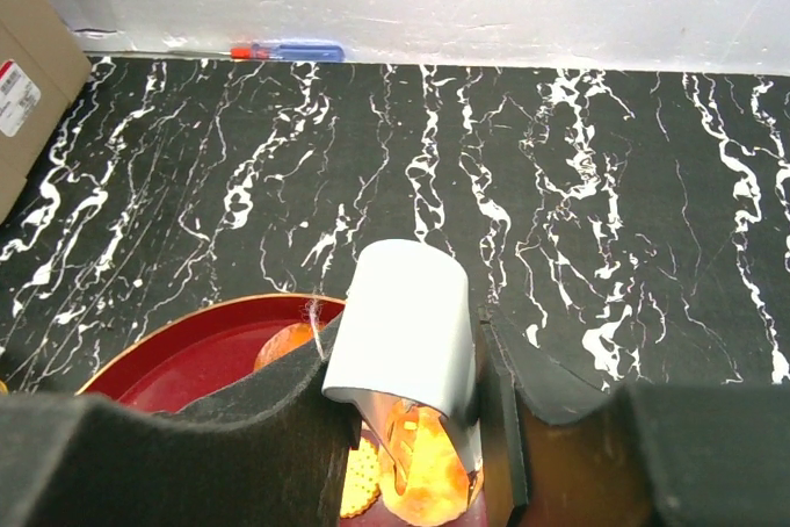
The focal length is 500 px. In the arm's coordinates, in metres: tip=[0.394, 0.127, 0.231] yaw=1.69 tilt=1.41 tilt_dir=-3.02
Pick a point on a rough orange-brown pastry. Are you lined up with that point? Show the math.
Rough orange-brown pastry: at (432, 503)
Spot straight below the gripper: (422, 313)
Gap right in the image ~ -0.007 m
Gap up in the image ~ -0.036 m
Image right, in the arm's axes = (cos(yaw), sin(yaw)) = (cos(1.69), sin(1.69)) = (-0.119, 0.993)
Image up, in the arm's axes = (-sin(yaw), cos(yaw)) = (-0.993, -0.119)
Move = gap right * image right + gap up * image up = -0.007 * (-0.119, 0.993) + (-0.036) * (-0.993, -0.119) = (0.037, -0.003) m
New position = tip + move = (0.394, 0.127) + (0.037, -0.003) = (0.431, 0.124) m
Length of the move = sqrt(0.037**2 + (-0.003)**2) = 0.037 m
Lined up (within 0.02 m)? 0.037 >= 0.02, so no
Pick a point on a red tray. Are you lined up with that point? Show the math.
Red tray: at (193, 358)
Spot straight below the gripper: (422, 313)
Gap right in the image ~ -0.183 m
Gap up in the image ~ 0.062 m (as if seen from straight overhead; perspective puts the point's pixel below the landing spot)
Image right, in the arm's axes = (cos(yaw), sin(yaw)) = (cos(1.69), sin(1.69)) = (-0.119, 0.993)
Image up, in the arm's axes = (-sin(yaw), cos(yaw)) = (-0.993, -0.119)
Move = gap right * image right + gap up * image up = -0.183 * (-0.119, 0.993) + 0.062 * (-0.993, -0.119) = (-0.040, -0.189) m
New position = tip + move = (0.394, 0.127) + (-0.040, -0.189) = (0.354, -0.062) m
Length of the move = sqrt((-0.040)**2 + (-0.189)**2) = 0.193 m
Lined up (within 0.02 m)? 0.193 >= 0.02, so no
